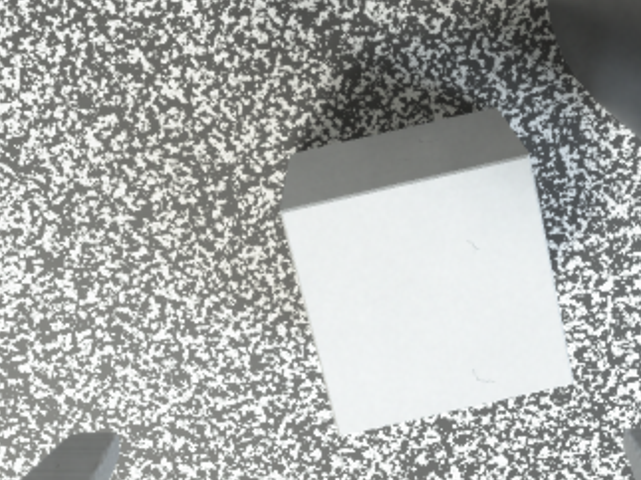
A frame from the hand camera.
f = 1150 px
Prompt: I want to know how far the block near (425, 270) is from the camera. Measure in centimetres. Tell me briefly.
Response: Roughly 20.2 cm from the viewpoint.

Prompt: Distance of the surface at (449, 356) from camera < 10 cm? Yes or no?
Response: no

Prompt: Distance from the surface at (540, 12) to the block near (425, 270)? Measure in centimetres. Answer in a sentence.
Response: The distance is about 6.6 cm.

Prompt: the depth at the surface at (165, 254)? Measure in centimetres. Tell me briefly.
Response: 24.9 cm from the camera.

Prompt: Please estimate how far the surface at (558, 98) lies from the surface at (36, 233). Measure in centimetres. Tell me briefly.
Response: 11.4 cm

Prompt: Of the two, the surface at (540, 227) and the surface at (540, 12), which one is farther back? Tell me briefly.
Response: The surface at (540, 12), I'd say.

